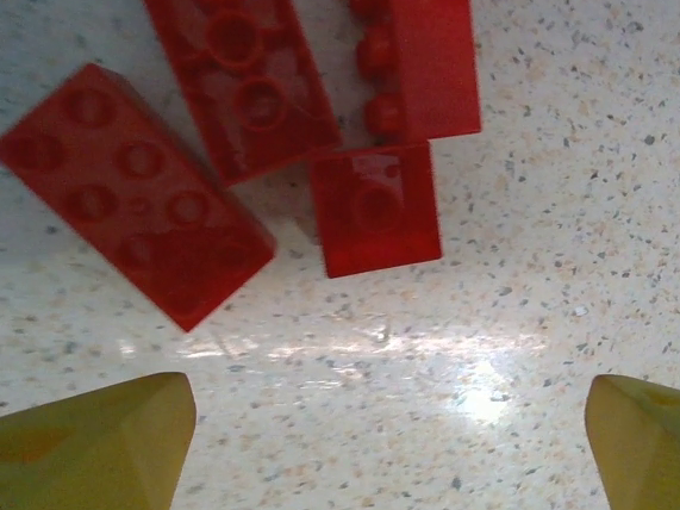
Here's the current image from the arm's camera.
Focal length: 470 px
end effector lateral offset to the loose red bricks at [226, 51]:
Left: 0.039 metres.
wrist image vertical delta from the gripper's centerline to the loose red bricks at [226, 51]:
Up: 0.061 metres.
the loose red bricks at [226, 51] axial distance ahead of gripper:
0.049 metres.
